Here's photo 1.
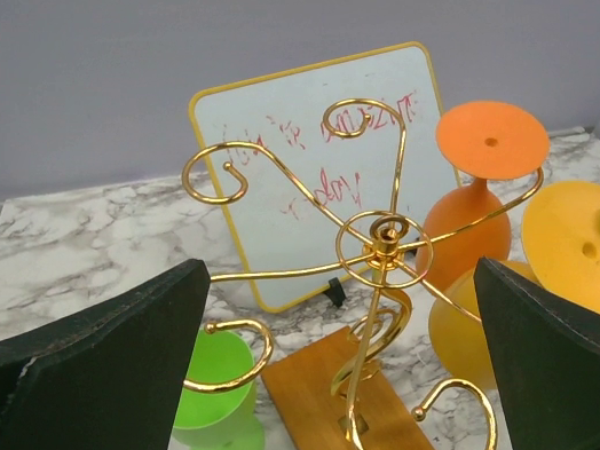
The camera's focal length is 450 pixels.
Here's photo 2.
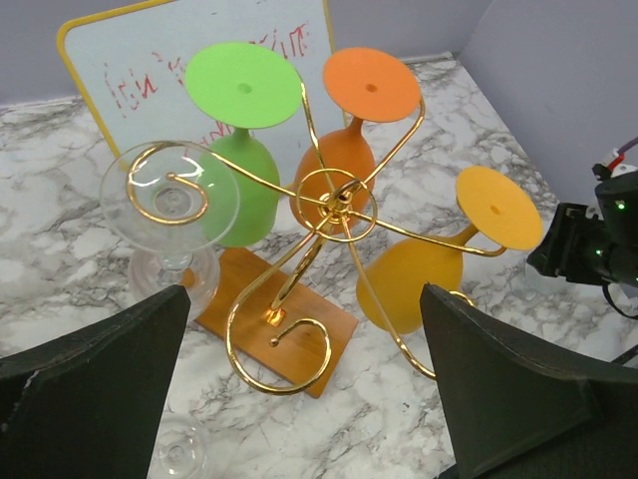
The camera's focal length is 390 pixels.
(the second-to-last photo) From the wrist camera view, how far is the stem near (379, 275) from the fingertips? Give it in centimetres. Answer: 12.5
